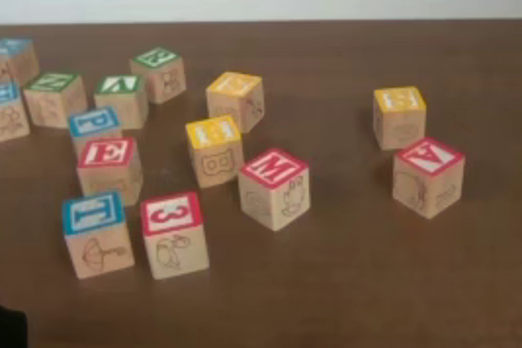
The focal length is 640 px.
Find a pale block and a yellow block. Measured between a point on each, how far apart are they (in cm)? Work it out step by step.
Pale block: pixel (427, 163), depth ≈ 36.5 cm
Yellow block: pixel (214, 133), depth ≈ 39.9 cm
Offset in the image plane ≈ 12.9 cm
Depth offset = 39.9 − 36.5 = 3.4 cm
Distance = √(offset in the image plane² + depth offset²) = √(12.9² + 3.4²) = 13.3 cm
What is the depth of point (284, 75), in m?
0.53
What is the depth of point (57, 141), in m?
0.45
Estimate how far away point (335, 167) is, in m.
0.42
